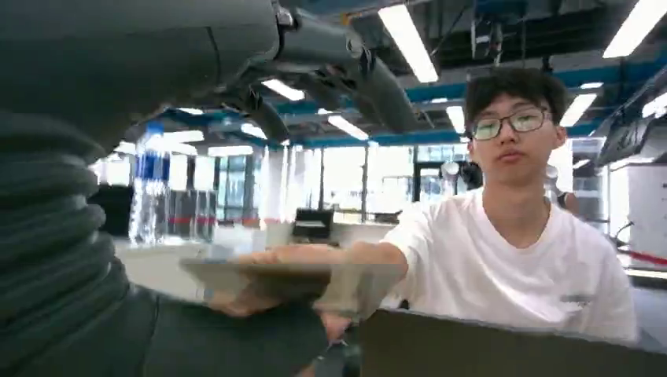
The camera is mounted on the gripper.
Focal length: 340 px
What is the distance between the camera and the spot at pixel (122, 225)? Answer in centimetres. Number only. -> 69.6
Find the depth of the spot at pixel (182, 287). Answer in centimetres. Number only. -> 65.8
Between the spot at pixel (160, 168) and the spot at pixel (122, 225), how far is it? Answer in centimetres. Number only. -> 15.3
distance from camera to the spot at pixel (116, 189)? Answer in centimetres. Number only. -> 67.7
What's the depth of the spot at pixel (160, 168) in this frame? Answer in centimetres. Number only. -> 66.5
